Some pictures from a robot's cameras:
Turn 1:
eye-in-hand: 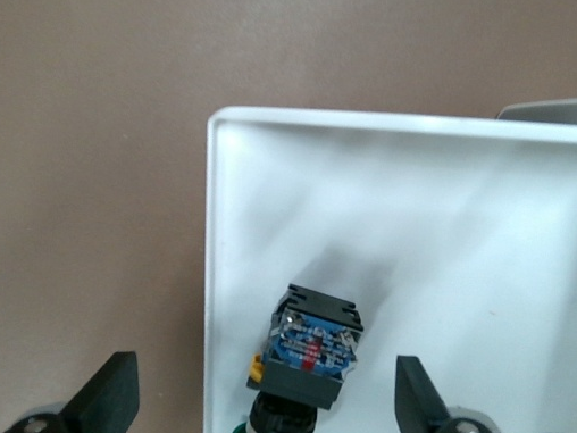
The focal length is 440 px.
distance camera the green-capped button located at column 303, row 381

Approx. 18.2 cm.

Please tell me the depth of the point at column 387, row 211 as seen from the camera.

Approx. 20.1 cm.

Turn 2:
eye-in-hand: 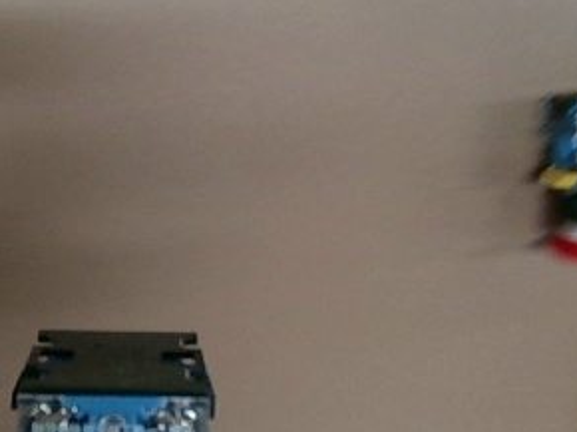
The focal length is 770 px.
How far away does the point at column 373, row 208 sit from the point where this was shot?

Approx. 37.5 cm.

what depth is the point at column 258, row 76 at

Approx. 33.7 cm.

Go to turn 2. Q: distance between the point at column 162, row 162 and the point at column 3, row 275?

Approx. 8.8 cm.

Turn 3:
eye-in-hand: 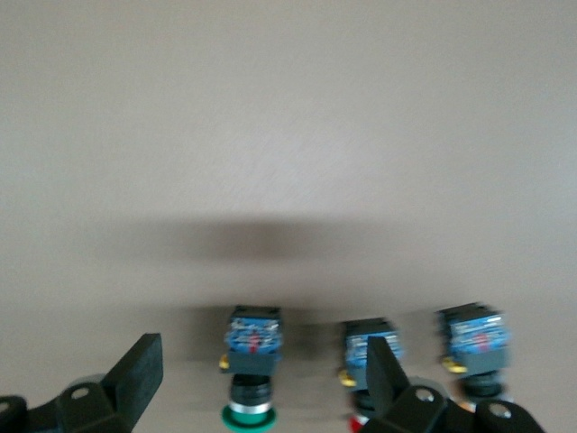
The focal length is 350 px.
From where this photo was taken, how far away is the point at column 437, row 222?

Approx. 26.0 cm.

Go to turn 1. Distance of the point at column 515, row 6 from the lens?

Approx. 25.1 cm.

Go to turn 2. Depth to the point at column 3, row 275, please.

Approx. 32.9 cm.

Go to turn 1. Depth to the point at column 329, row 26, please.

Approx. 25.7 cm.

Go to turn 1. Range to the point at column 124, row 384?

Approx. 14.1 cm.

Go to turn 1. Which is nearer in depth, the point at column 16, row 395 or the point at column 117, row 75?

The point at column 117, row 75.

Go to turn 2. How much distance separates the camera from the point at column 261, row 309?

Approx. 37.4 cm.

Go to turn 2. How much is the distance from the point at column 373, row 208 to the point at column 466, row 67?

Approx. 7.6 cm.

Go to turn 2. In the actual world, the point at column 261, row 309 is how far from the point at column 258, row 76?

Approx. 11.2 cm.

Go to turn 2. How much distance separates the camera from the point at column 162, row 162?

Approx. 33.6 cm.

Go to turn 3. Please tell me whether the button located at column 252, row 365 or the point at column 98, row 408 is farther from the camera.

The button located at column 252, row 365.

